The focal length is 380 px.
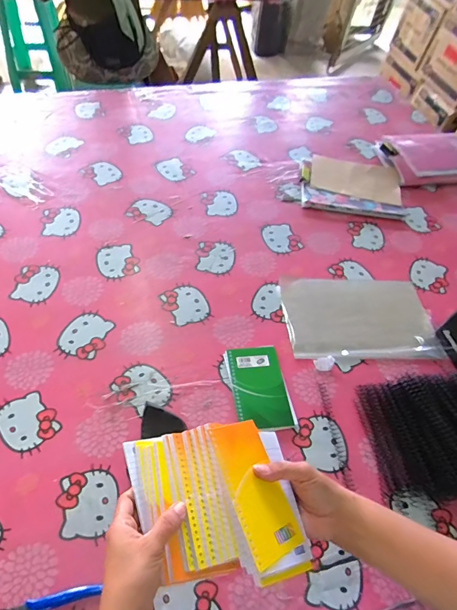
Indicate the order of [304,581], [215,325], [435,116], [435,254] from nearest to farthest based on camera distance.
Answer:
[304,581]
[215,325]
[435,254]
[435,116]

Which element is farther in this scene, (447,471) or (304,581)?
(447,471)

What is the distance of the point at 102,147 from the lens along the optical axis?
86.9cm

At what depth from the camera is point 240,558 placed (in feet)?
1.086

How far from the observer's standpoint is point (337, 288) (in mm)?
707

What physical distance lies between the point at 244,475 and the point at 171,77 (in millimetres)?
2105

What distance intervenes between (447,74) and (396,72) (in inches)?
15.34

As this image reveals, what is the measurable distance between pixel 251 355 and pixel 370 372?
0.623 feet

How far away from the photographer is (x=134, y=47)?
1.429 metres

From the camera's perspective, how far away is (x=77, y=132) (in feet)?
2.915

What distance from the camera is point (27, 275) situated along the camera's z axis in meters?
0.630

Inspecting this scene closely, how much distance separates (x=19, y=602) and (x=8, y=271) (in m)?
0.490

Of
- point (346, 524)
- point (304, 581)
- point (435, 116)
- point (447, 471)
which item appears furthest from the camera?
point (435, 116)

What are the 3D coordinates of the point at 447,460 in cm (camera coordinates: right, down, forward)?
(28.0, 20.3, 49.4)

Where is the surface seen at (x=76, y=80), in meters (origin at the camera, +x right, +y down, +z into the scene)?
(-0.608, -0.881, 1.535)

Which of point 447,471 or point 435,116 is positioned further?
point 435,116

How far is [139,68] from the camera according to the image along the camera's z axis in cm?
153.3

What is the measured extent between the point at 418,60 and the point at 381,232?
6.893 ft

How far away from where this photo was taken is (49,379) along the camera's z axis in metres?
0.524

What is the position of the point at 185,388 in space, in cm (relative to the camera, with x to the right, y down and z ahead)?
(-6.5, 12.7, 55.0)

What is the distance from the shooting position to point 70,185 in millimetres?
782

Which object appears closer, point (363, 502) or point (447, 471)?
point (363, 502)

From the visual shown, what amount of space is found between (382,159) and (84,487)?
94.0 centimetres
